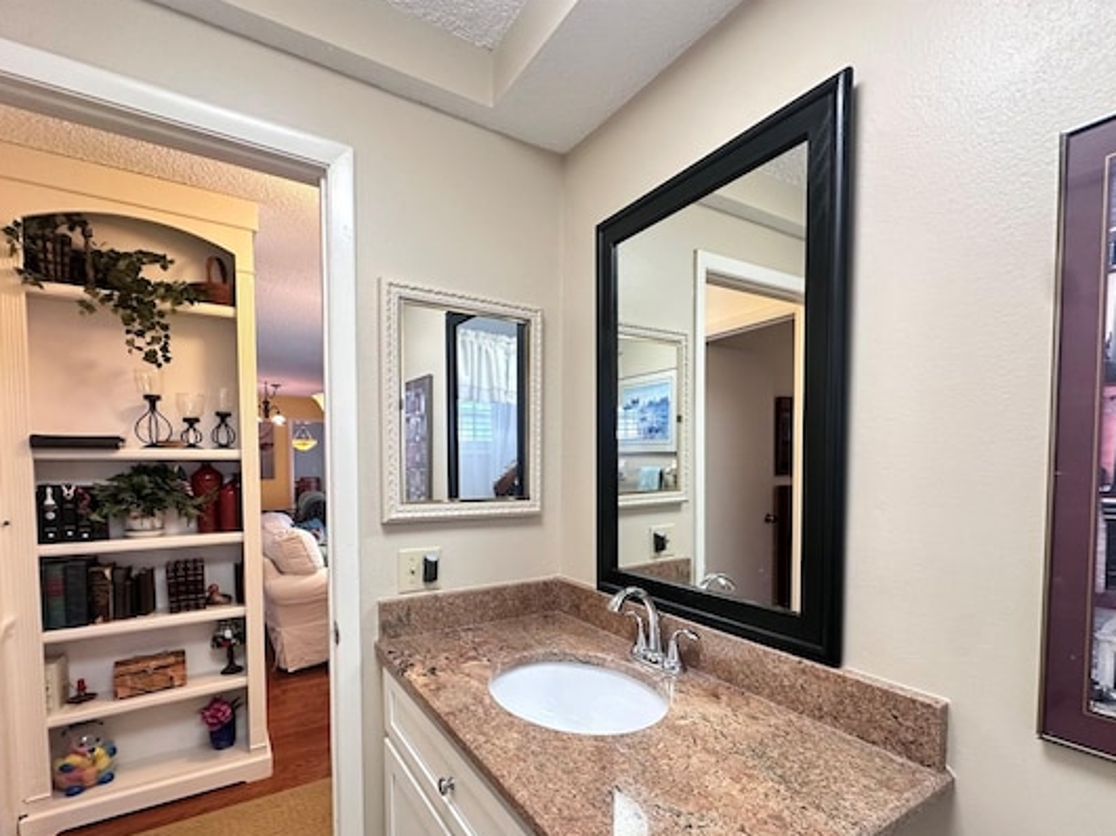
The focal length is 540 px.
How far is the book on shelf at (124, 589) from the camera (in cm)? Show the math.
Opposite edges: (122, 566), (123, 618)
Actual size ≈ 20.6 cm
Size in pixels = √((123 - 122)² + (618 - 566)²) = 52 px
Distance from the camera = focal length × actual size / size in pixels = 540 × 20.6 / 52 = 213.9 cm
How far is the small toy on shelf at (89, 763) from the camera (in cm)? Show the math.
Opposite edges: (80, 723), (80, 794)
Actual size ≈ 27.6 cm
Size in pixels = 794 - 723 = 71 px
Distance from the camera = focal length × actual size / size in pixels = 540 × 27.6 / 71 = 209.9 cm
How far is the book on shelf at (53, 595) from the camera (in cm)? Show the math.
Opposite edges: (51, 561), (54, 630)
Actual size ≈ 25.2 cm
Size in pixels = √((54 - 51)² + (630 - 561)²) = 69 px
Distance from the camera = focal length × actual size / size in pixels = 540 × 25.2 / 69 = 197.2 cm
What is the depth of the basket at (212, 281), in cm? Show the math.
Opposite edges: (212, 255), (212, 303)
Actual size ≈ 19.9 cm
Size in pixels = 303 - 255 = 48 px
Distance from the camera = focal length × actual size / size in pixels = 540 × 19.9 / 48 = 223.9 cm
